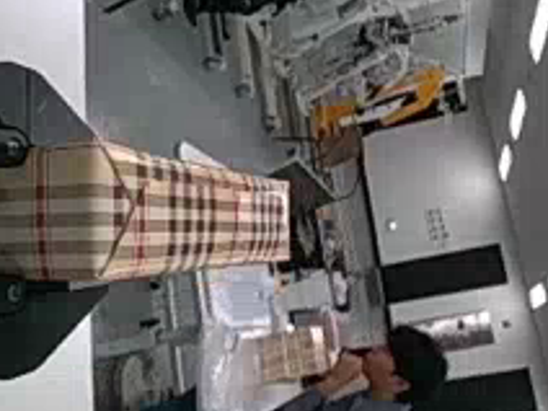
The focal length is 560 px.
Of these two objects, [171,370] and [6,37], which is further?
[171,370]

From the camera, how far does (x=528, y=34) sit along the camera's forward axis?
611.4 cm

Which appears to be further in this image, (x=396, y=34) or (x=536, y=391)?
(x=536, y=391)

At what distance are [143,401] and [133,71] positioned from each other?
150.9 centimetres

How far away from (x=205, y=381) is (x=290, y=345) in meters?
0.27

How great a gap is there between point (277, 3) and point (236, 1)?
0.25m

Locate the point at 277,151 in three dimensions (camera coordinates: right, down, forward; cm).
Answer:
(4.6, -46.3, 484.8)

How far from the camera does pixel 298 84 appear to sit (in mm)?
5656

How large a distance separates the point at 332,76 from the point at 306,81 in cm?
26.7

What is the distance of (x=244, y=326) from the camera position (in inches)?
49.07

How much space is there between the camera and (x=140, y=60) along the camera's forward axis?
2812 millimetres

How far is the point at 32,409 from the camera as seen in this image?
0.49 meters

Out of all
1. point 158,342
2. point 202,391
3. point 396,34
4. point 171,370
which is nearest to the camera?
point 202,391

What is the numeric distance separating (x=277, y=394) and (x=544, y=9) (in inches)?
206.18

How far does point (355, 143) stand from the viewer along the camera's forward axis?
185.93 inches

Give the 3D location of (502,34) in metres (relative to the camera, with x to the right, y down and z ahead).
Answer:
(3.067, -2.293, 7.266)

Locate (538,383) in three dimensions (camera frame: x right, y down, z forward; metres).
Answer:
(4.388, 2.962, 8.805)

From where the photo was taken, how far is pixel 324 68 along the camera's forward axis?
5.42 m

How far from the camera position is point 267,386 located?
1275mm

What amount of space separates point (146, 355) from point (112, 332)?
147 millimetres

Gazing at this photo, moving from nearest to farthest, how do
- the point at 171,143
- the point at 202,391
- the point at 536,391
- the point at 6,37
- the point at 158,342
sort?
the point at 6,37 < the point at 202,391 < the point at 158,342 < the point at 171,143 < the point at 536,391

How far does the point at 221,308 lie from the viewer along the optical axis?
115.6cm
